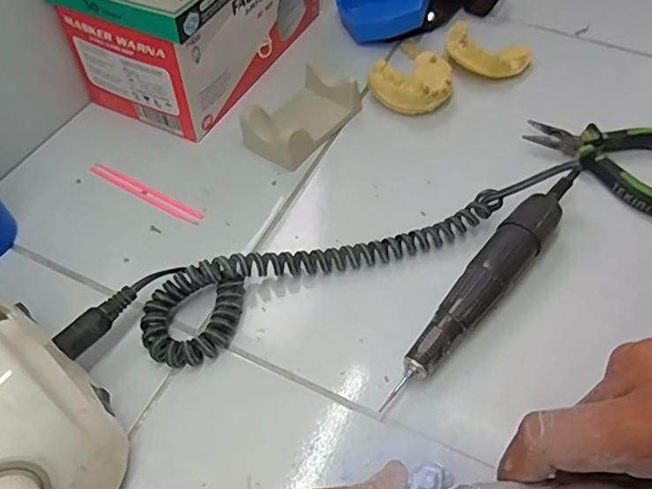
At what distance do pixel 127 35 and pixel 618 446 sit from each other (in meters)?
0.344

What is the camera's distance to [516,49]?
43.4cm

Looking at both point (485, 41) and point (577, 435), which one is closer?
point (577, 435)

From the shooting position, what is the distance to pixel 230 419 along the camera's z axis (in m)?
0.282

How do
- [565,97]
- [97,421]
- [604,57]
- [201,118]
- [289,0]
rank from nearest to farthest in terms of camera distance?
[97,421]
[201,118]
[289,0]
[604,57]
[565,97]

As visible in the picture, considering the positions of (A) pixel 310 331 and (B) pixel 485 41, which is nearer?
(A) pixel 310 331

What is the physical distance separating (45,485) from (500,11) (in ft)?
1.664

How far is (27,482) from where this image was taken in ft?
0.685

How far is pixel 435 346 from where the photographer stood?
284 millimetres

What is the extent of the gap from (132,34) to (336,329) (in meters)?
0.225

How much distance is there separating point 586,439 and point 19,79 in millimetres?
435

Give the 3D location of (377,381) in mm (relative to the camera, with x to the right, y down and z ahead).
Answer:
(29, 76, 294)

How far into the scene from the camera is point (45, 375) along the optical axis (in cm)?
23.5

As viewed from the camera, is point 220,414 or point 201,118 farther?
point 201,118

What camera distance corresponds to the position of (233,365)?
0.299 metres

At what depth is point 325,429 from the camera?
0.917ft

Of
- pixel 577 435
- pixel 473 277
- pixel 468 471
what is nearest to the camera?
pixel 577 435

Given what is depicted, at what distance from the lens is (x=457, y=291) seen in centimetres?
30.1

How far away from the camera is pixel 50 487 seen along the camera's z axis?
8.60 inches

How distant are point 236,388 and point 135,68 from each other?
22.5 cm

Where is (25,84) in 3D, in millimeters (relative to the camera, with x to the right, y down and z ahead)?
(-228, -121, 404)

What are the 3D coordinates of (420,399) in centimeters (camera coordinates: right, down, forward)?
(5.1, 8.4, 28.7)
